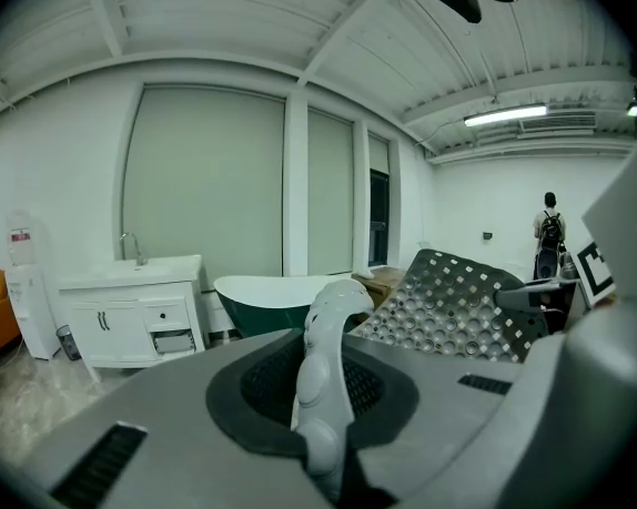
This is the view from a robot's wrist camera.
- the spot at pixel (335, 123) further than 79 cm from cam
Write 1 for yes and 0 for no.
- 1
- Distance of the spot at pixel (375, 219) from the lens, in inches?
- About 106.5 in.
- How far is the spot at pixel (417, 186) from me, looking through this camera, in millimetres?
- About 2884 mm.
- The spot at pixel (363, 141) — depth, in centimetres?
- About 204.5 cm.
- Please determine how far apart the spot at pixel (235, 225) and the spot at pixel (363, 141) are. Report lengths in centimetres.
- About 202.1 cm.
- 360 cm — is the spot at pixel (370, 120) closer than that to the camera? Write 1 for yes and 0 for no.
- 1
